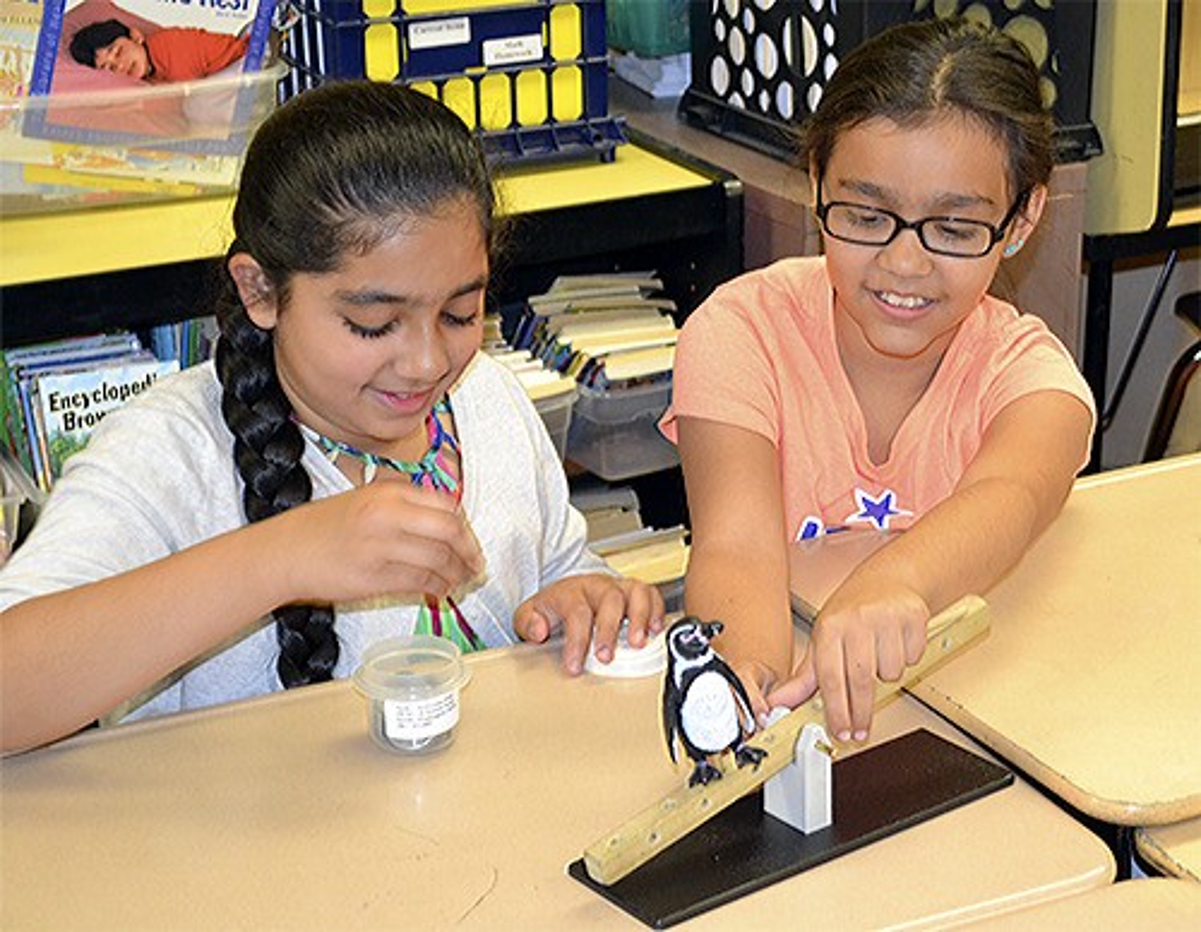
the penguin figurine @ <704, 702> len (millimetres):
94
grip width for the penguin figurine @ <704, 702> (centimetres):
4.7
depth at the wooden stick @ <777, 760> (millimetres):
1716
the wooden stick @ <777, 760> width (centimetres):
2.2
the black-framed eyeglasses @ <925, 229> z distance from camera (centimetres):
207.5
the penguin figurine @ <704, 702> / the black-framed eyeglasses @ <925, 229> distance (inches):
20.6
